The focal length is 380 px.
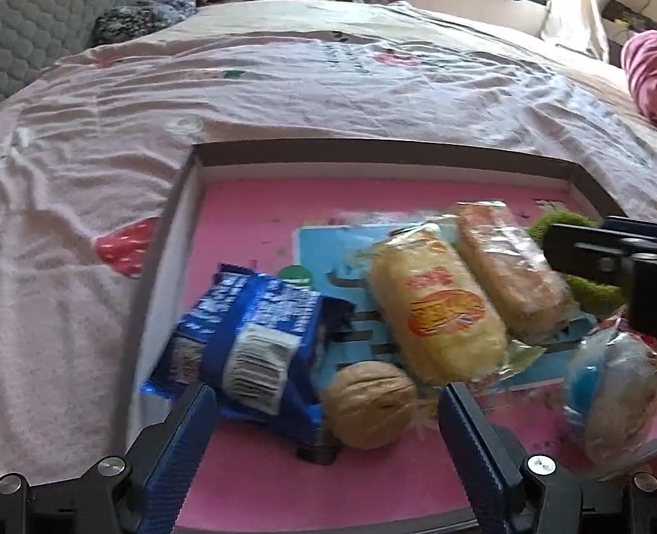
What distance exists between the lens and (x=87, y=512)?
0.05 metres

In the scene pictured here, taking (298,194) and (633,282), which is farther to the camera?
(298,194)

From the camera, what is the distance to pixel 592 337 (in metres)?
0.13

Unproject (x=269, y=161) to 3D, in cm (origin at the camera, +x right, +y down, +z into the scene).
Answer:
(-4.0, -7.1, 25.1)

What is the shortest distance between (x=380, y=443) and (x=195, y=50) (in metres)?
0.59

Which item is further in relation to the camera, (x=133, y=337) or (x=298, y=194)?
(x=298, y=194)

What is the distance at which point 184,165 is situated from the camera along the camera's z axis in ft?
0.72

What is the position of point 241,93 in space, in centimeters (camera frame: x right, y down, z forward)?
(-8.8, -17.7, 35.7)

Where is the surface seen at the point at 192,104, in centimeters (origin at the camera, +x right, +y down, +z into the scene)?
(-13.2, -15.9, 33.6)

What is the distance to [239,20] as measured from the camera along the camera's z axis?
0.82 metres

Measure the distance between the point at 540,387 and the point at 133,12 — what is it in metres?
1.14

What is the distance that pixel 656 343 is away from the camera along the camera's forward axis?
117 millimetres

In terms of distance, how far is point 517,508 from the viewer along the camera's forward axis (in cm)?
6.0

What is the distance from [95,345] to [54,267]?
0.07m

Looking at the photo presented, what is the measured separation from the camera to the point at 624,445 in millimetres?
108

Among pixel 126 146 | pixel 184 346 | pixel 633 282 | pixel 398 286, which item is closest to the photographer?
pixel 633 282

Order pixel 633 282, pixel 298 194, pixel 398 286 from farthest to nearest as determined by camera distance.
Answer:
pixel 298 194 > pixel 398 286 > pixel 633 282

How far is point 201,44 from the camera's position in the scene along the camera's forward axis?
525 mm

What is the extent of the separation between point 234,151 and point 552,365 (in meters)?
0.23

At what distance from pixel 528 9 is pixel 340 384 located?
3049 mm

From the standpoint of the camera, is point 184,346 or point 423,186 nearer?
point 184,346

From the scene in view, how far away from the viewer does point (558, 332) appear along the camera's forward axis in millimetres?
181

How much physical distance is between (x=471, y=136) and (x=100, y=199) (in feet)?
1.02
